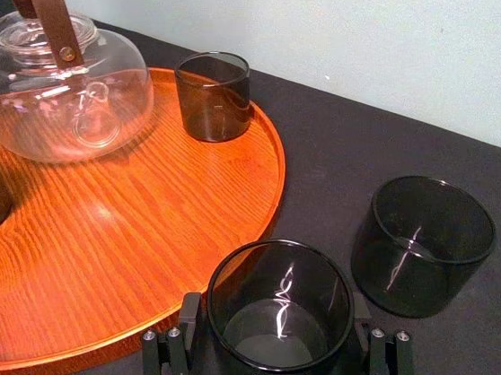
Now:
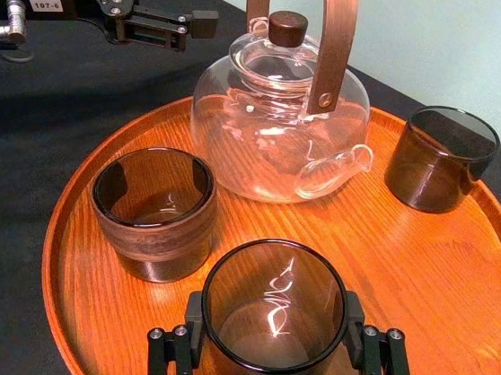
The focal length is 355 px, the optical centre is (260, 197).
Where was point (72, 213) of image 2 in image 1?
out of view
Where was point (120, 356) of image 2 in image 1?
out of view
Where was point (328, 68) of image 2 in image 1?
[51, 24]
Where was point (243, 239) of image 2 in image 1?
[44, 197]
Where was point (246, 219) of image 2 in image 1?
[49, 180]
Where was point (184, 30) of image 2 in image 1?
out of view
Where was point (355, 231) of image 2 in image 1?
[151, 168]
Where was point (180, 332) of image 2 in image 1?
on the gripper
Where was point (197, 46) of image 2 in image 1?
hidden
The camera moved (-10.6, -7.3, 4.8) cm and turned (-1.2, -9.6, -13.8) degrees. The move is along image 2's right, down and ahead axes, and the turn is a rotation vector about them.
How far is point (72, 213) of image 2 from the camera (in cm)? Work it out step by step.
Same point in image 1: out of view, so can't triangulate
Depth by eye ≈ 26.4 cm
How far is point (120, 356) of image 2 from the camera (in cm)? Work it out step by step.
Same point in image 1: out of view, so can't triangulate
Depth by eye ≈ 19.4 cm
